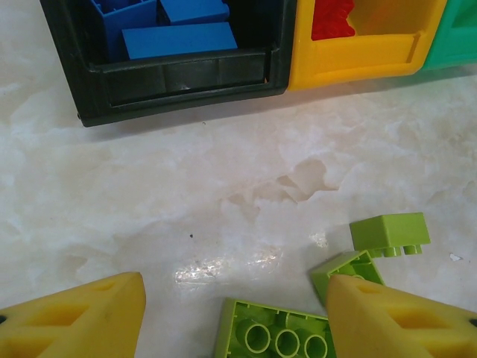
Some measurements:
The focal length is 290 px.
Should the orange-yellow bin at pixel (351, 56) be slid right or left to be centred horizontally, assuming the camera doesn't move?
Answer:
left
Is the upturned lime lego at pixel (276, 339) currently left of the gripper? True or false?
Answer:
false
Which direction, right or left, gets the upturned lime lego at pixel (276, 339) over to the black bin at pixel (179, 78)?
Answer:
left
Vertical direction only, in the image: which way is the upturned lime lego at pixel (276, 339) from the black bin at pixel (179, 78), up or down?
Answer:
down
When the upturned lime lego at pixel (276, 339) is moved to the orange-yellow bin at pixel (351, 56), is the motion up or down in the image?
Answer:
up
